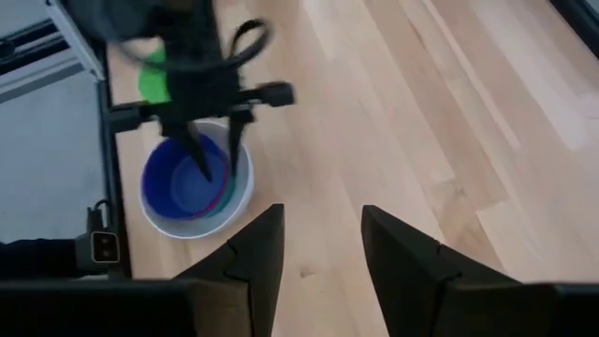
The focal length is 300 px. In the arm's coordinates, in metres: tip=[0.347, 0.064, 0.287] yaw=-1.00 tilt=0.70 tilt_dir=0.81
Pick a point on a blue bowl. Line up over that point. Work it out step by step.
Blue bowl: at (182, 187)
Where the gripper would land: (354, 256)
Offset right in the picture ≈ -0.244 m
Offset up in the picture ≈ 0.098 m
Picture right, in the arm's axes = (cos(yaw), sin(yaw)) = (cos(-1.00), sin(-1.00)) = (0.540, -0.841)
Picture up, in the arm's axes = (-sin(yaw), cos(yaw)) = (0.841, 0.540)
Move = offset right × picture right + offset up × picture up = -0.244 × (0.540, -0.841) + 0.098 × (0.841, 0.540) = (-0.049, 0.258) m
Goal = tip + move = (0.347, 0.064) + (-0.049, 0.258) = (0.298, 0.322) m
Distance to move = √((-0.049)² + 0.258²) = 0.263 m
Lined up already (within 0.02 m)? 0.263 ≥ 0.02, so no
